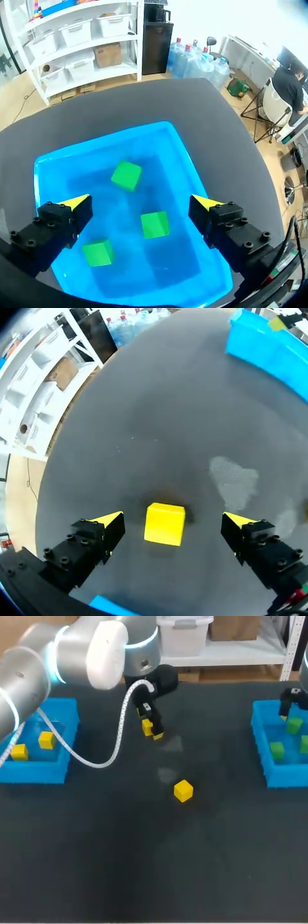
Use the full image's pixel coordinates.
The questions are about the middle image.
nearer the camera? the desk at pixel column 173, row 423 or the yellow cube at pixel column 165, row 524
the yellow cube
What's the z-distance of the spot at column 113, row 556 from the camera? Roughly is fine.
132 mm
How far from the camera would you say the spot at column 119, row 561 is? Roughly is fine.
129 mm
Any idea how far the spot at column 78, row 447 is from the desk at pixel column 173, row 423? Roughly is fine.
129 mm
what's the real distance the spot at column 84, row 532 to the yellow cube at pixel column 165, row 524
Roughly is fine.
62 mm
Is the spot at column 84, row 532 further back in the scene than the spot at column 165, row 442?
nope
